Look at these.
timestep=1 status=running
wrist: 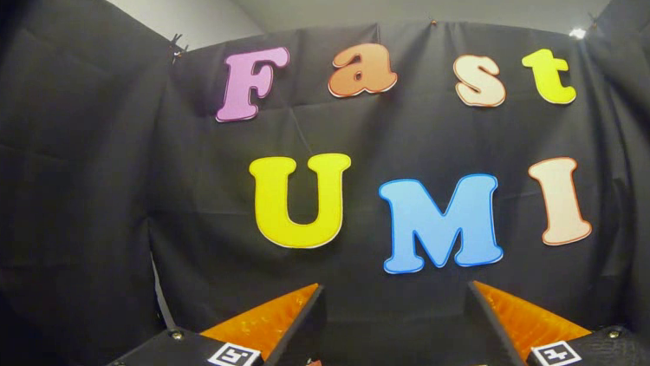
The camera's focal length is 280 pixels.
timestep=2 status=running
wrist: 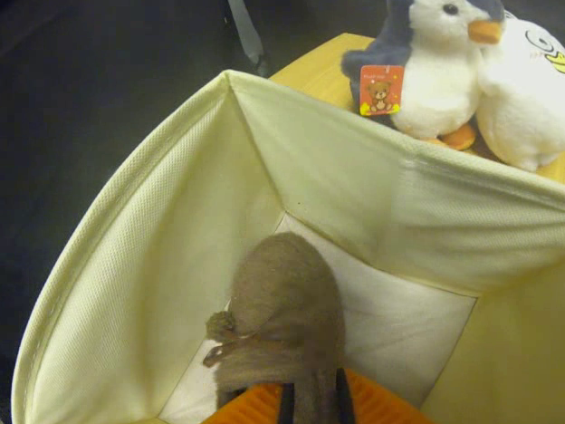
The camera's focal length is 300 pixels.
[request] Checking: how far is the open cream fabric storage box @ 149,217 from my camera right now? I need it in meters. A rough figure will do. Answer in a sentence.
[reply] That's 0.12 metres.
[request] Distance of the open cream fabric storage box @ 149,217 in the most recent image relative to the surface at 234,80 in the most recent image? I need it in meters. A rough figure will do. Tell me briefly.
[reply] Somewhere around 0.08 metres.
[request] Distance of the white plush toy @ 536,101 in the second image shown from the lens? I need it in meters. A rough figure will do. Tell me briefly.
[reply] About 0.17 metres from the camera.
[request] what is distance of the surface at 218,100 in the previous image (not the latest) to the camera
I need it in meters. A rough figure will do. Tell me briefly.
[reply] Maybe 1.01 metres.
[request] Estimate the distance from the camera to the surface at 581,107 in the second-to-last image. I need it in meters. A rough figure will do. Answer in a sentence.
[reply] I'd estimate 0.60 metres.
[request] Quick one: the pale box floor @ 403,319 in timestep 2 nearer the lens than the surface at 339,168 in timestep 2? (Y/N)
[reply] N
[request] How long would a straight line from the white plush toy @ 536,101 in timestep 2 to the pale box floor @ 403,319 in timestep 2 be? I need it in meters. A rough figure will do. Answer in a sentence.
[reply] I get 0.25 metres.
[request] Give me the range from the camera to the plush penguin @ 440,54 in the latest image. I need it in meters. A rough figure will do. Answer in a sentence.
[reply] The plush penguin @ 440,54 in the latest image sits about 0.18 metres away.
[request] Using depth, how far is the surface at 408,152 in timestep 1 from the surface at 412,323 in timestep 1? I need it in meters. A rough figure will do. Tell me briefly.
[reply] Somewhere around 0.55 metres.
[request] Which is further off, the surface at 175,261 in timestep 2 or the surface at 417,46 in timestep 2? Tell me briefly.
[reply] the surface at 417,46 in timestep 2
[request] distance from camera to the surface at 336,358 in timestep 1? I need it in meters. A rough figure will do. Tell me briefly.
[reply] Estimated at 0.71 metres.
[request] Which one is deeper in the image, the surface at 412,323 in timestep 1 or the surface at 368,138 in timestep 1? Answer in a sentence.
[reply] That would be the surface at 368,138 in timestep 1.
